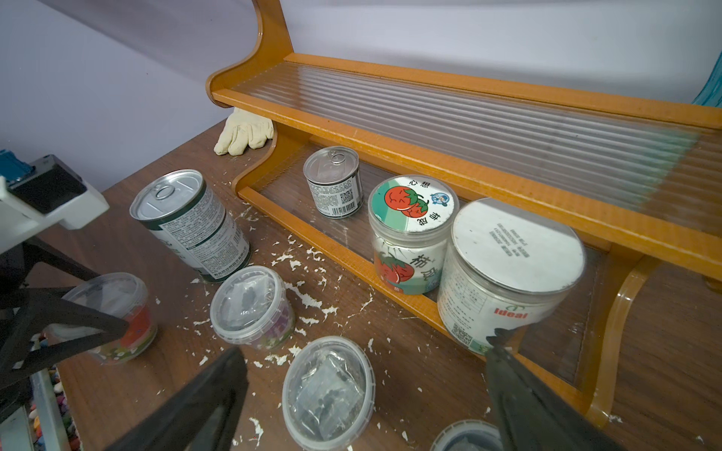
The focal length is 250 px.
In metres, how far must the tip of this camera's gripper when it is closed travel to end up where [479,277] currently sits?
0.10

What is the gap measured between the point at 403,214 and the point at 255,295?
161mm

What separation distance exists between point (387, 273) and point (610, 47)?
1.507 feet

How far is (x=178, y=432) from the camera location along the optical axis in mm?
65

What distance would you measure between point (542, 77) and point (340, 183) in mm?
409

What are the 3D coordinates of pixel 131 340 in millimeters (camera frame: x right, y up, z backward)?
(-238, -116, -260)

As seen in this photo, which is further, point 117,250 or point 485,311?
point 117,250

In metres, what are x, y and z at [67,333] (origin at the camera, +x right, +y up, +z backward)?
(-0.248, -0.089, -0.212)

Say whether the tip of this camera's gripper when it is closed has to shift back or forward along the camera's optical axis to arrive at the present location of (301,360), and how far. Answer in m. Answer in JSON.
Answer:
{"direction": "forward", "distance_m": 0.104}

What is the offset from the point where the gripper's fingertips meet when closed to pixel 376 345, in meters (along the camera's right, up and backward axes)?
(0.015, -0.070, -0.165)

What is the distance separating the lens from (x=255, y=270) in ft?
0.85

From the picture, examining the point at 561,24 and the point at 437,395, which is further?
the point at 561,24

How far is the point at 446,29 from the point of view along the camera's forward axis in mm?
494

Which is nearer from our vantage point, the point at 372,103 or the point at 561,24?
the point at 372,103

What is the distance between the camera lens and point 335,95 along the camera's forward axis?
28.5 centimetres

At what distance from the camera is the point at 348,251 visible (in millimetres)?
310

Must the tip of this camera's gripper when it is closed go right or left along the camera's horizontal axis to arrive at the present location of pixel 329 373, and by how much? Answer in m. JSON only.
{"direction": "left", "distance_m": 0.026}

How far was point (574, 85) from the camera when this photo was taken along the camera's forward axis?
0.42 metres

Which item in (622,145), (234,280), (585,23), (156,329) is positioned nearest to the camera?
(622,145)

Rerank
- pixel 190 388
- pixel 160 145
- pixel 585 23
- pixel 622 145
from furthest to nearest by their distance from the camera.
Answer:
pixel 160 145
pixel 585 23
pixel 622 145
pixel 190 388

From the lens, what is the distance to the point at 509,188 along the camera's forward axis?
15.7cm

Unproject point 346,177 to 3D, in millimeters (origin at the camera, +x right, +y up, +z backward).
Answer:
(-18, 50, -314)

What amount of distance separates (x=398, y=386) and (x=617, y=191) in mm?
218

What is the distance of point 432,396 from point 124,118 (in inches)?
30.29

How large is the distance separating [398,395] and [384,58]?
0.64 meters

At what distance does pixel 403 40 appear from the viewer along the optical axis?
55.7cm

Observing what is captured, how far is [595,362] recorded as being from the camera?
20.2 cm
